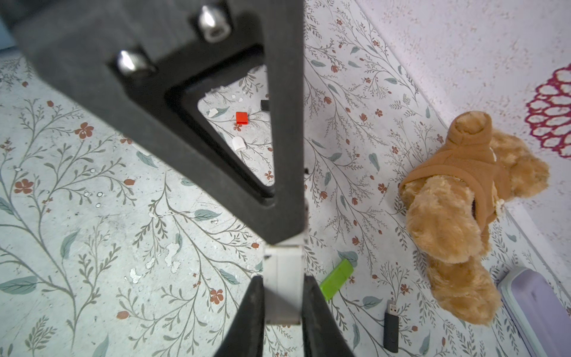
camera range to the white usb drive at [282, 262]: 85 mm
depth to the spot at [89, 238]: 216 mm
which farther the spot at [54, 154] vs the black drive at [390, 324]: The black drive at [390, 324]
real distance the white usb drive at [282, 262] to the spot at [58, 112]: 333 mm
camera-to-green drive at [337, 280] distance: 263 mm
